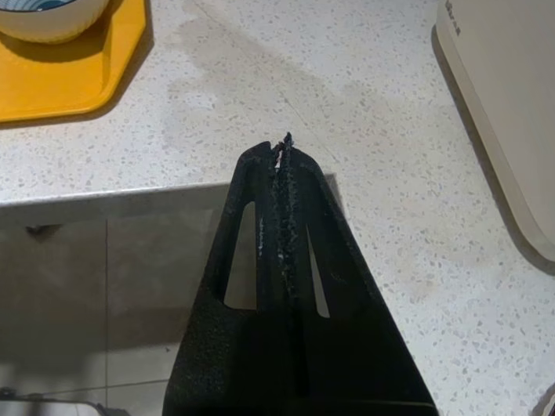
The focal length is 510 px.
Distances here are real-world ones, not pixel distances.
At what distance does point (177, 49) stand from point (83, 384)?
905 mm

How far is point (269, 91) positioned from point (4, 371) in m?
0.989

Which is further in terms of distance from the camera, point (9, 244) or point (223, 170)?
point (9, 244)

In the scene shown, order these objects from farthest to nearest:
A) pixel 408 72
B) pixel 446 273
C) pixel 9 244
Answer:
pixel 9 244 > pixel 408 72 > pixel 446 273

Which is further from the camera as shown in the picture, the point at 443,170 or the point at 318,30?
the point at 318,30

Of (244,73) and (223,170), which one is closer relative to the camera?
(223,170)

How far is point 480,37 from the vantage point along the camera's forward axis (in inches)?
14.13

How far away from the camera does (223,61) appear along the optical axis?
41.0cm

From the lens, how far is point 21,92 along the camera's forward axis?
1.229 ft

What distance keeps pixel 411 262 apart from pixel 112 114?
0.239 meters

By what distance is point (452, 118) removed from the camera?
0.406 m

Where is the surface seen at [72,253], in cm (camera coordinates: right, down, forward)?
(-51.0, 11.3, 122.8)

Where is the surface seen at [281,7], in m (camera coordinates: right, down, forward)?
(0.004, -0.178, 0.445)

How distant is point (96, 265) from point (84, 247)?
0.212 ft

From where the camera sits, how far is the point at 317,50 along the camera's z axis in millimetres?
426

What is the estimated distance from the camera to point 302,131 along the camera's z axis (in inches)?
15.21

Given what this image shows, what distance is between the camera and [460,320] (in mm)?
332

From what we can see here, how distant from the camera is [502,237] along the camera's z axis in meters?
0.362

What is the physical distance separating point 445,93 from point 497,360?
206 millimetres

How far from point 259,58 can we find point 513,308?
0.259 m

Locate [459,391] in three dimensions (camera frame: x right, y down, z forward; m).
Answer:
(0.105, 0.106, 0.312)

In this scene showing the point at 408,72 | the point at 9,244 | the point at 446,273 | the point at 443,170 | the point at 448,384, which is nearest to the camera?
the point at 448,384

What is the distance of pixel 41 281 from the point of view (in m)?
1.176
